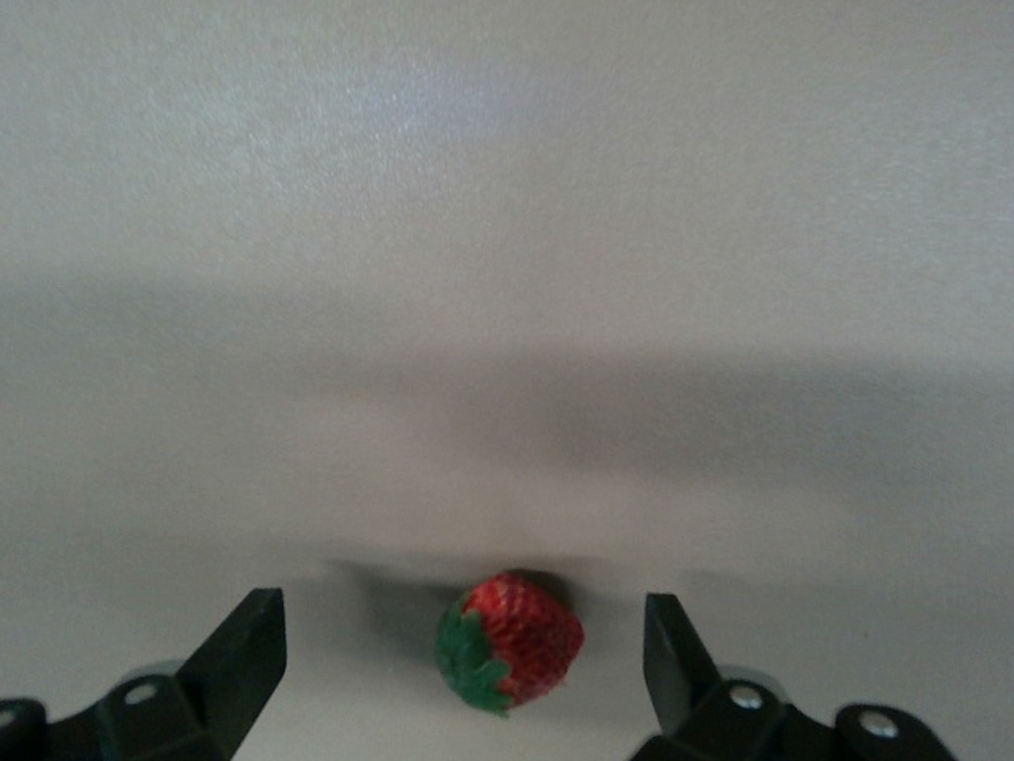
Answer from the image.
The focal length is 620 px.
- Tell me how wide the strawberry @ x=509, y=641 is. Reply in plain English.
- Looks like 3.2 cm.
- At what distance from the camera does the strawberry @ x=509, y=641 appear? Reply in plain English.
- That's 14.8 cm.
